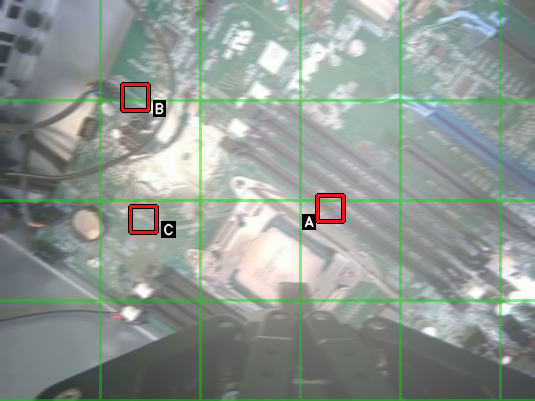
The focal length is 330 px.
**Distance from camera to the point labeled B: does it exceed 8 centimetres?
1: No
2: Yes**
2

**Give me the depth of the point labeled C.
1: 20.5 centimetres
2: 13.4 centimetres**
1

